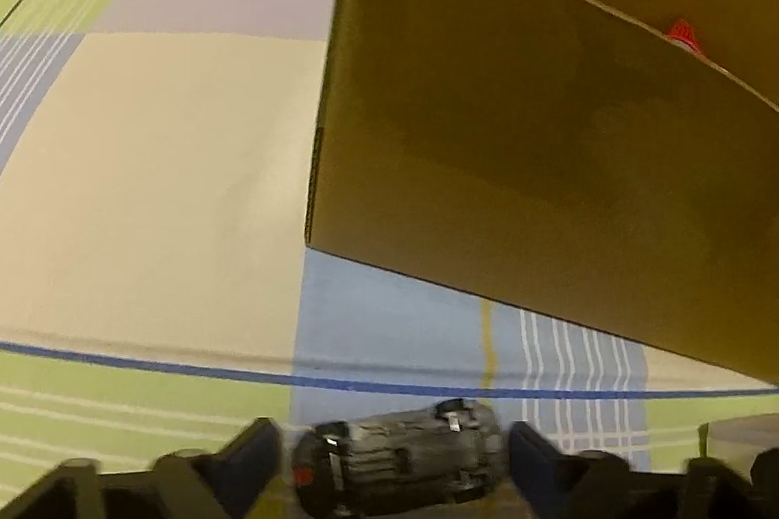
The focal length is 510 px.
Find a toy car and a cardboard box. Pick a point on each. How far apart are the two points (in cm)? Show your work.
Toy car: pixel (392, 463), depth ≈ 14.8 cm
Cardboard box: pixel (513, 140), depth ≈ 11.6 cm
Gap across the image ≈ 9.1 cm
Depth gap = 14.8 − 11.6 = 3.2 cm
Distance = √(gap across the image² + depth gap²) = √(9.1² + 3.2²) = 9.6 cm
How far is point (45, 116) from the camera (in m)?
0.186
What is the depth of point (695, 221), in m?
0.124
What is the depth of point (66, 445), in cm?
14.3
